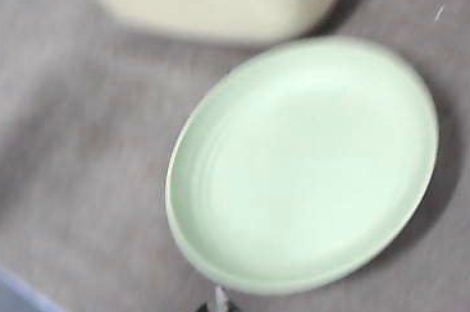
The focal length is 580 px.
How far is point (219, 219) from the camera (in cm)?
43.4
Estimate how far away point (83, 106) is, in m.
0.574
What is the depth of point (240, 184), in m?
0.442
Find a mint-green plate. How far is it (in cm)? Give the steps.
Location: (306, 164)
Edge pixels: (197, 269), (405, 61)
Size in pixels = √((405 - 197)² + (269 - 61)²) = 294 px
Physical size ≈ 19.9 cm
Depth = focal length · physical size / size in pixels = 580 · 19.9 / 294 = 39.3 cm
